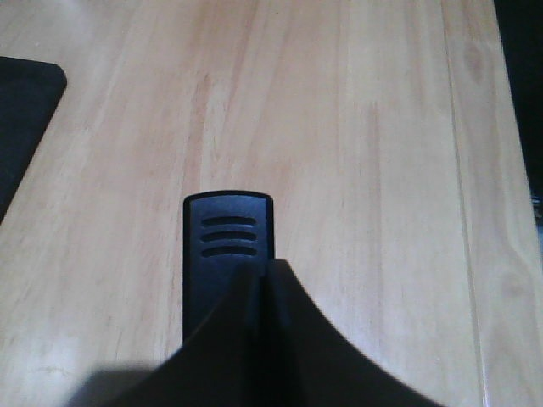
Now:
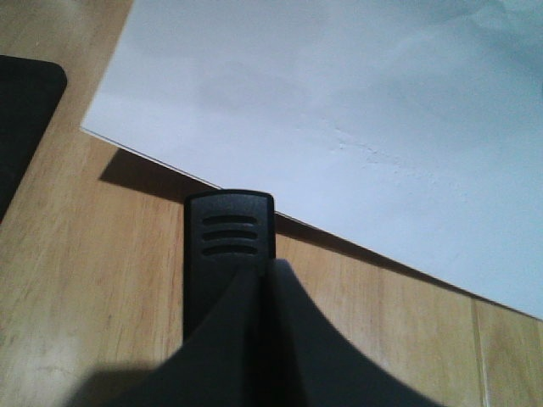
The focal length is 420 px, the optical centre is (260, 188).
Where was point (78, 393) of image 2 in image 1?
[78, 393]
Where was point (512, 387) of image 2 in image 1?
[512, 388]
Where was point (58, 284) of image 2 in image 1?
[57, 285]
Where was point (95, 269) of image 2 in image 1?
[95, 269]
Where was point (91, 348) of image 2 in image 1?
[90, 349]
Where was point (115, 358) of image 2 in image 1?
[115, 358]
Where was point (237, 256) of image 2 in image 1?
[236, 257]
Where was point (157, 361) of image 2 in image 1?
[157, 361]
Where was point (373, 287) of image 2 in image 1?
[373, 288]
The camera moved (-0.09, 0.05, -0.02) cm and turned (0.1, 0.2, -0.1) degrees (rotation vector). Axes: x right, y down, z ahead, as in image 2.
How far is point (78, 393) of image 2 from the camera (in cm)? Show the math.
Match in image 1: (78, 393)
Lens distortion: small
With the camera's turn undone = (78, 393) rotated by (-0.1, -0.2, 0.1) degrees = (76, 394)
Shift in x = 76 - 78 = -2 px, too small to triangulate
Estimated depth ≈ 19.6 cm
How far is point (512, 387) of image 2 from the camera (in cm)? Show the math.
Match in image 1: (512, 388)
Lens distortion: small
With the camera's turn undone = (512, 388) rotated by (-0.1, -0.2, 0.1) degrees = (510, 389)
Shift in x = 510 - 512 = -2 px, too small to triangulate
Estimated depth ≈ 19.5 cm
